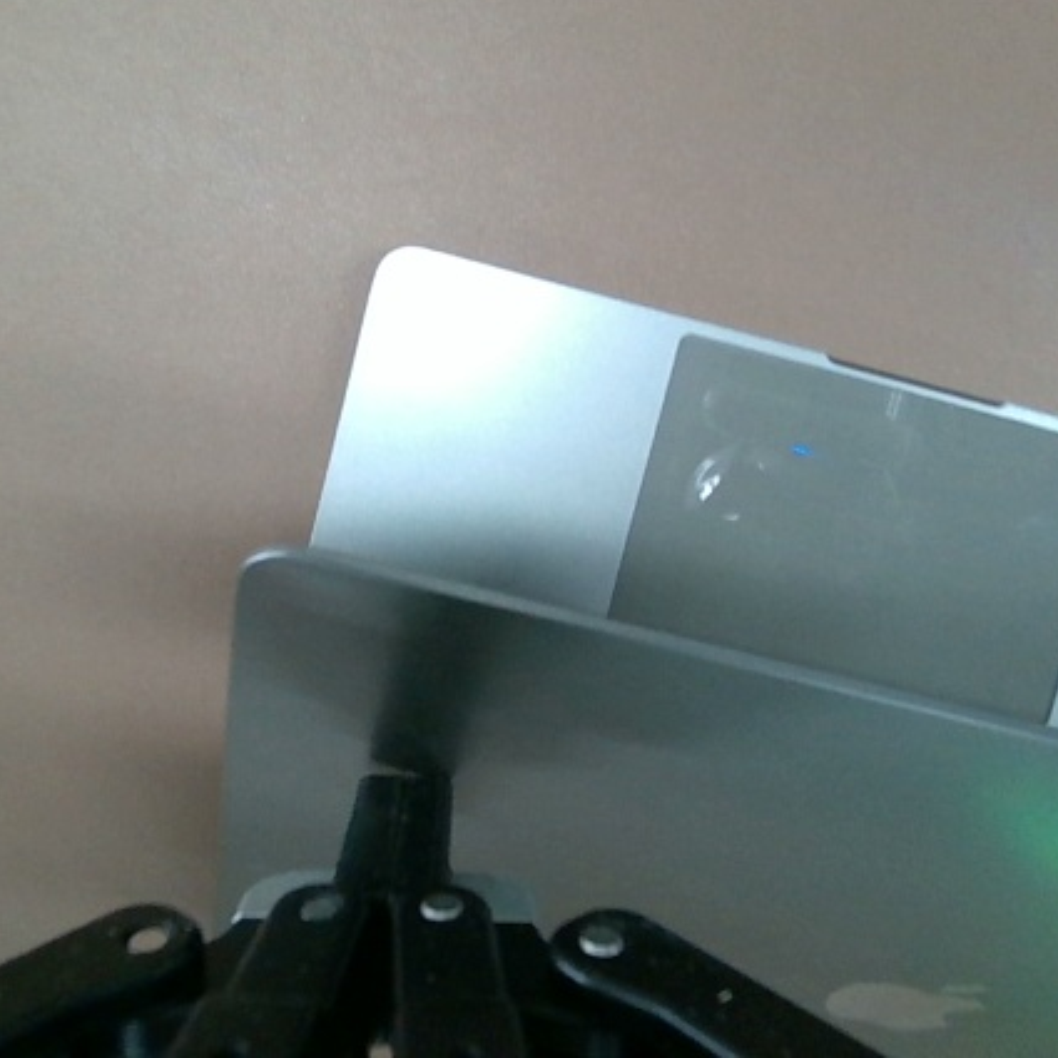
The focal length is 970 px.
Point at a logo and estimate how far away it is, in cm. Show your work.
Location: (907, 1009)
Opposite edges: (827, 1008), (984, 1008)
Size in the image = 984 - 827 = 157 px
True size ≈ 4.1 cm
Distance = focal length × true size / size in the image = 970 × 4.1 / 157 = 25.3 cm
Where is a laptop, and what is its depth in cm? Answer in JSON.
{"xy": [558, 446], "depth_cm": 26.2}
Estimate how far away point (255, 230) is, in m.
0.258
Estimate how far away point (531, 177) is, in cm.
26.1
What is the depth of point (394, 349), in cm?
25.8
